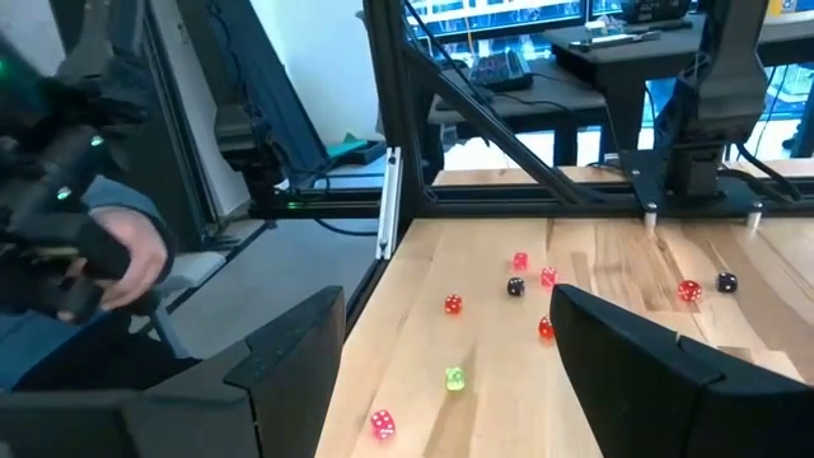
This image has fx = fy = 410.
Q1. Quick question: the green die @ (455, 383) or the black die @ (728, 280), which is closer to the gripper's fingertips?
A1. green die

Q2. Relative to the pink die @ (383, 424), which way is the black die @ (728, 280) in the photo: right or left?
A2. right

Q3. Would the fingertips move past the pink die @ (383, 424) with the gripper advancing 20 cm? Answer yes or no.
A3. yes

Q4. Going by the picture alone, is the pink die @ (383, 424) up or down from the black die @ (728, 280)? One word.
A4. down

